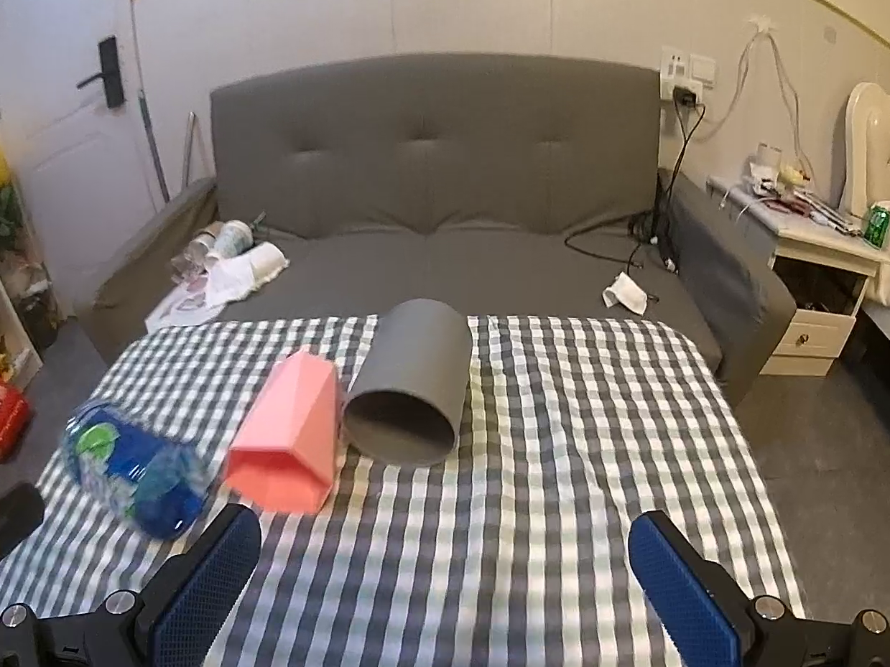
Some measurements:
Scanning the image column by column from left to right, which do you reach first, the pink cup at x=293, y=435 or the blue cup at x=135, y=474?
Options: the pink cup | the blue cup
the blue cup
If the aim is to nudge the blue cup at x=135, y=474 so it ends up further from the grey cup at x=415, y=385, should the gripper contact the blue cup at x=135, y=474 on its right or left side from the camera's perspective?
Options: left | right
right
